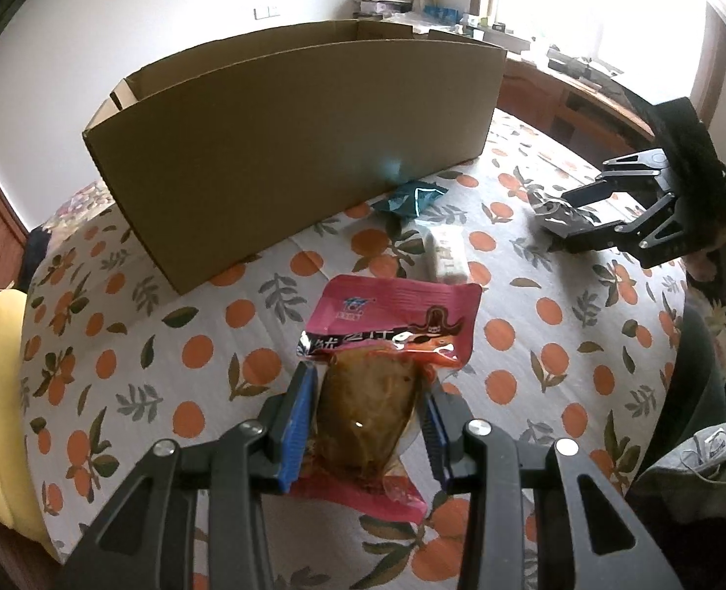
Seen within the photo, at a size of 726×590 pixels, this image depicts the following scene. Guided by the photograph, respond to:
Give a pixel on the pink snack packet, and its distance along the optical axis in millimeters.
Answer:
(368, 409), 96 millimeters

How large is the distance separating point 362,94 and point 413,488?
192 millimetres

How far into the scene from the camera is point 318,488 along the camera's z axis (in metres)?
0.096

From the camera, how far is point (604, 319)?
6.43 inches

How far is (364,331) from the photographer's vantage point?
122 mm

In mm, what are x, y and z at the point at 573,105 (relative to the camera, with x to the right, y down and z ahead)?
(885, -796, 842)

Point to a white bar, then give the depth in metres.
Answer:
(447, 260), 0.169 metres

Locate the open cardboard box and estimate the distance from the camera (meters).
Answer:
[295, 154], 0.151 meters

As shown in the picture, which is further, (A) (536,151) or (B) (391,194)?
(A) (536,151)

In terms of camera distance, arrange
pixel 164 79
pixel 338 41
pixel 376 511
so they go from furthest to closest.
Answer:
pixel 338 41
pixel 164 79
pixel 376 511

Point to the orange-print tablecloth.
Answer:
[564, 361]

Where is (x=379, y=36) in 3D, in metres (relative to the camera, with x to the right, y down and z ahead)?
(0.019, -0.315, 0.267)

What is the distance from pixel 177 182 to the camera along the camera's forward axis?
0.384 feet

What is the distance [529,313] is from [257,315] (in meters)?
0.164

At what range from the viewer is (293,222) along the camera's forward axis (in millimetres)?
191

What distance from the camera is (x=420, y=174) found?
0.773 feet

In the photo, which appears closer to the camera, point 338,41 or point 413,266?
point 413,266

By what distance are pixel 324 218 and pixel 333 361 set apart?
0.128 metres

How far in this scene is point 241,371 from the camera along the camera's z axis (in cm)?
14.5

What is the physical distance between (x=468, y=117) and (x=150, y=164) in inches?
9.33

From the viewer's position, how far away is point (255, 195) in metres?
0.155
